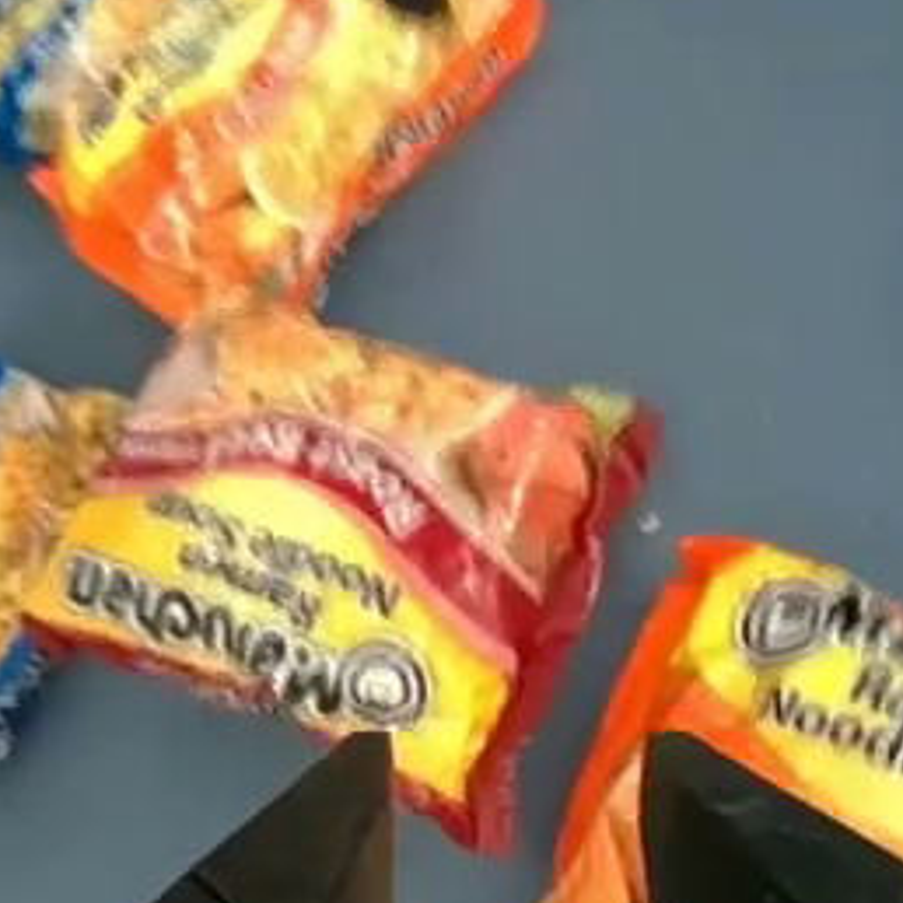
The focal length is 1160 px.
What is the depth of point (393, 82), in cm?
32.1
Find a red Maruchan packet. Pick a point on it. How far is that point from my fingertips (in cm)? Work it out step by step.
Where the fingertips would meet: pixel (533, 795), depth ≈ 10.9 cm
Red Maruchan packet: pixel (327, 551), depth ≈ 26.4 cm
Ahead = object depth - fingertip depth = 26.4 - 10.9 = 15.5 cm
Right of the fingertips ≈ -3.2 cm
Down from the fingertips ≈ -2.9 cm
Straight-line distance = √(ahead² + right² + down²) = √(15.5² + (-3.2)² + (-2.9)²) = 16.1 cm
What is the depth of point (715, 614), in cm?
25.0
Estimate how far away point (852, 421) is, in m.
0.276
